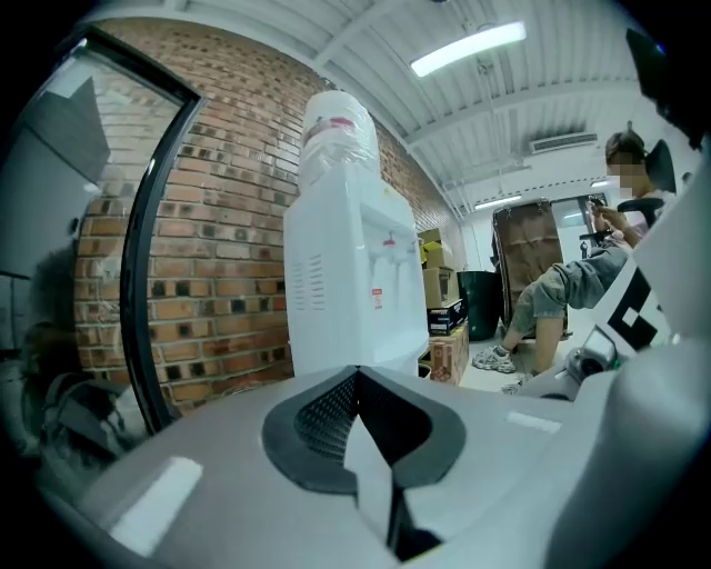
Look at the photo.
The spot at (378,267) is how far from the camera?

14.4 in

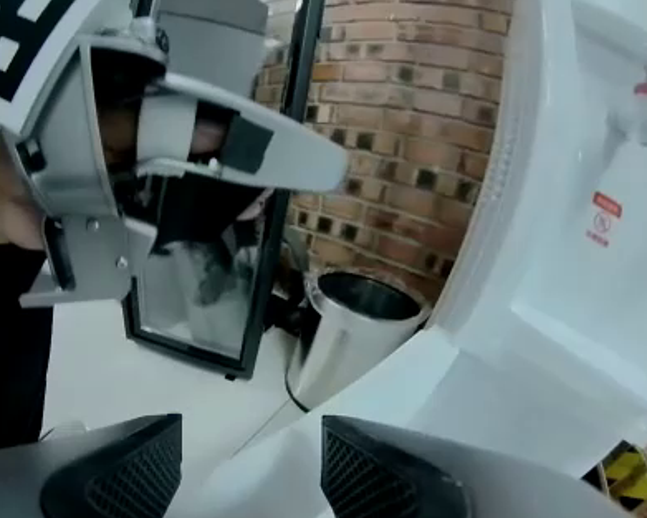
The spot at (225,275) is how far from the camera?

19.2 in

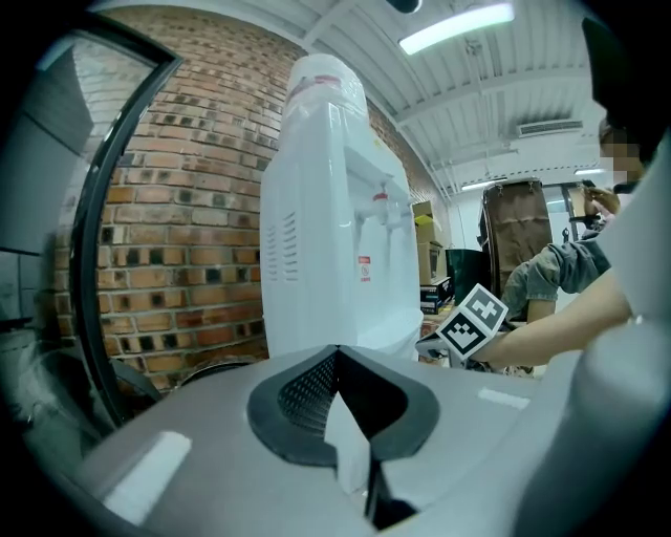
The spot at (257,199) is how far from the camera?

20.0 in

